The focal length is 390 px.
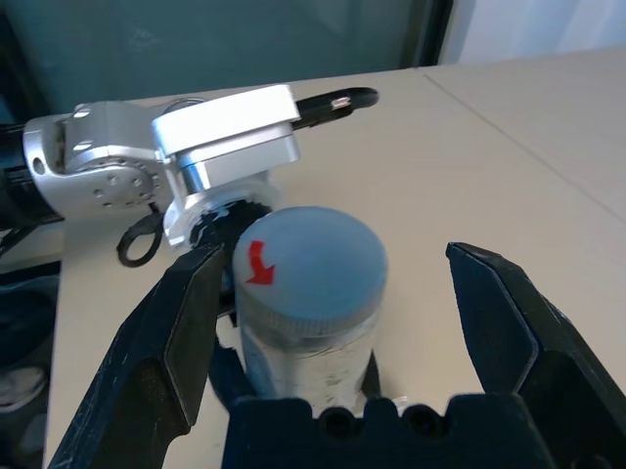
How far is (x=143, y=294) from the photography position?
13.44 inches

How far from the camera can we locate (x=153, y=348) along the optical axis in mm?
78

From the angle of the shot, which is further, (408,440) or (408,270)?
(408,270)

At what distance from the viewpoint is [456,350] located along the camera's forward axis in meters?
0.318

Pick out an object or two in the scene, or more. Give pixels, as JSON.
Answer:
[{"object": "red arrow", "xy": [258, 264]}]

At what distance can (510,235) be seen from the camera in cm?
42.3

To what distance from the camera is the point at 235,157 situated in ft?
0.489

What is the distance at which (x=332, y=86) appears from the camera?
2.258 feet

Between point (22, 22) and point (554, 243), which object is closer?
point (554, 243)

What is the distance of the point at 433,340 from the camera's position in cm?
32.4

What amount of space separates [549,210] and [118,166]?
0.467 metres

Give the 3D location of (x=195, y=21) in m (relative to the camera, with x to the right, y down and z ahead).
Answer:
(-0.250, -0.494, 0.904)

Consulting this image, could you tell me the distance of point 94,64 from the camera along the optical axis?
2.884 feet

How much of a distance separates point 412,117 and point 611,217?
307mm

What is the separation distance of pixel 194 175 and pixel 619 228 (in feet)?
1.649

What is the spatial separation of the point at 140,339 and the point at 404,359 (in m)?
0.269

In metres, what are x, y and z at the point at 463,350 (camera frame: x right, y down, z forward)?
(0.133, 0.097, 0.318)

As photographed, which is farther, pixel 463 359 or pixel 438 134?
pixel 438 134
